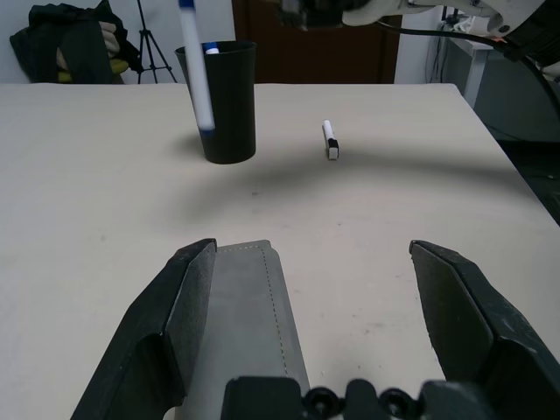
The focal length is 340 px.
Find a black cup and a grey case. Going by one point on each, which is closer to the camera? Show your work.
Black cup: pixel (230, 69), depth: about 32.0 cm
Grey case: pixel (249, 340), depth: about 16.2 cm
Compare the depths: 16.2 < 32.0
Answer: grey case
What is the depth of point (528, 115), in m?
1.755
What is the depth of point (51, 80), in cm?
149.3
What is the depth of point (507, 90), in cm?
170.5
